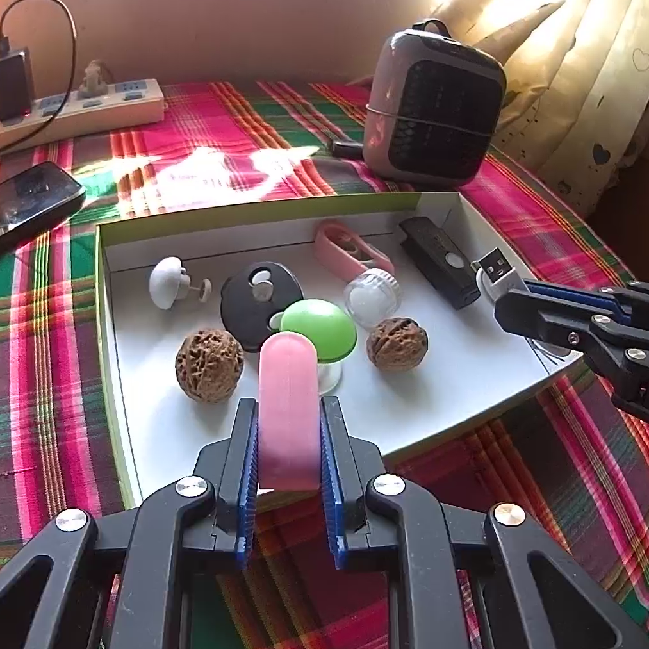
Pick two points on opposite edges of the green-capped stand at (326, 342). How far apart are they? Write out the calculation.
Physical size ≈ 3.4 cm
Edges: (301, 300), (341, 367)
Apparent size = √((341 - 301)² + (367 - 300)²) = 78 px
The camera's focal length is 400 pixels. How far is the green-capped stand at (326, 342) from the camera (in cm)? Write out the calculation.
Distance = focal length · physical size / apparent size = 400 · 3.4 / 78 = 17.4 cm
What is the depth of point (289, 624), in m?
0.113
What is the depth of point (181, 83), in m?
0.425
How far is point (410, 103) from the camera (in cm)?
26.2
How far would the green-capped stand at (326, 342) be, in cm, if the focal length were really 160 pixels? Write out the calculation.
Distance = focal length · physical size / apparent size = 160 · 3.4 / 78 = 7.0 cm
